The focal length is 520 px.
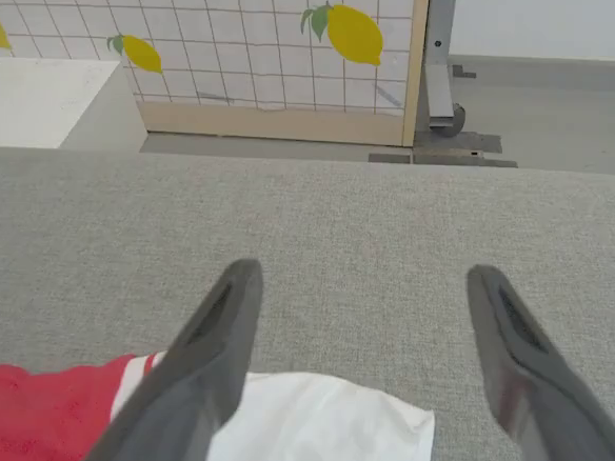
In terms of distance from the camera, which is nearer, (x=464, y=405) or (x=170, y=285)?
(x=464, y=405)

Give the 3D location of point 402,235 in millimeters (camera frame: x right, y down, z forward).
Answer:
(53, 3, 285)

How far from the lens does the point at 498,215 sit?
295 millimetres

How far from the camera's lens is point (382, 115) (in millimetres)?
836

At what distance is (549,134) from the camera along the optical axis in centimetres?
88.6

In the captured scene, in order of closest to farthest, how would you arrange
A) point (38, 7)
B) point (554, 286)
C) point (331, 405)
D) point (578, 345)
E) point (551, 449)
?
1. point (551, 449)
2. point (331, 405)
3. point (578, 345)
4. point (554, 286)
5. point (38, 7)

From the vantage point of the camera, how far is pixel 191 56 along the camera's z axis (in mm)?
811

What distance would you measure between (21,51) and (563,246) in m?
0.884

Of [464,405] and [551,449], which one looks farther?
[464,405]

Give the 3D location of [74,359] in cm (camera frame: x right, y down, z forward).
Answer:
(-10.4, 5.8, 23.9)

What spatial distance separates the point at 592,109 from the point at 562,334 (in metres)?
0.845

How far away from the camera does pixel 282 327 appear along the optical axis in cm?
24.5

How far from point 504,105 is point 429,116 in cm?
18.2

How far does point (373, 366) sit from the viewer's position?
0.228 m

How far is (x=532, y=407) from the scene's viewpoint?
0.240 ft

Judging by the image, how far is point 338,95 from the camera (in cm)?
82.1

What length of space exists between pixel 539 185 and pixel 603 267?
0.238ft

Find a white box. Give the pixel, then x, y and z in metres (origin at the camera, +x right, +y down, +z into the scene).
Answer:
(32, 102), at (-0.400, -0.187, 0.779)
